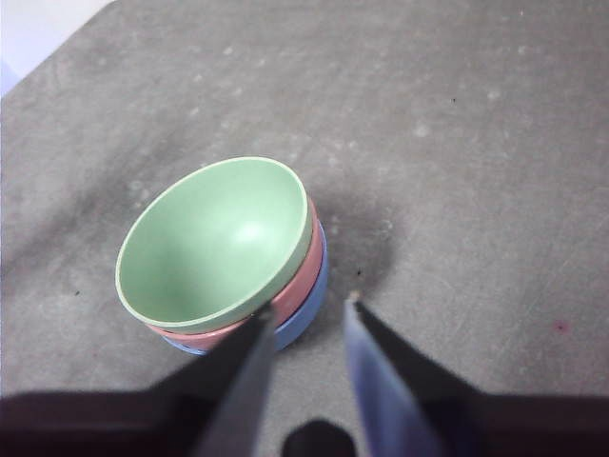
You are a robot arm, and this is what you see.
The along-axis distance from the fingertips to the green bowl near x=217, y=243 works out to 236 millimetres.
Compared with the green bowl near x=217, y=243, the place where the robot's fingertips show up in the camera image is lower.
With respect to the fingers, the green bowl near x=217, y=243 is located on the left.
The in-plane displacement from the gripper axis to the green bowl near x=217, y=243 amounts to 84 millimetres left and 79 millimetres down.
